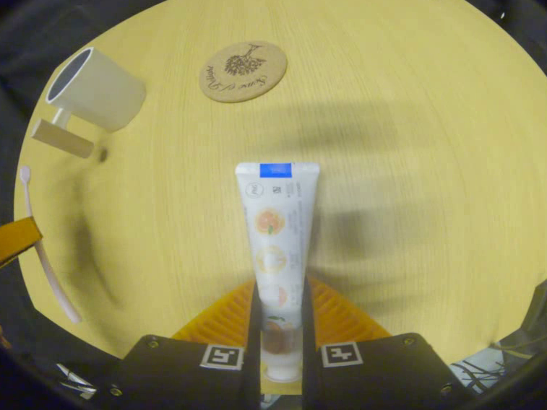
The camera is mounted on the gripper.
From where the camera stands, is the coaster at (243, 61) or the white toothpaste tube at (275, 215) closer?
The white toothpaste tube, it seems.
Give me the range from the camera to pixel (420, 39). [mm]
Approximately 160 mm.
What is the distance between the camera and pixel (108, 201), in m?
Somewhere near 0.215 m.
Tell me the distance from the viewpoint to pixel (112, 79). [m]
I'd estimate 0.162 m.
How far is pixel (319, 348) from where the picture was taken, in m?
Looks like 0.072 m.
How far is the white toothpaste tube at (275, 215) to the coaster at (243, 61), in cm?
My estimate is 19.9 cm.
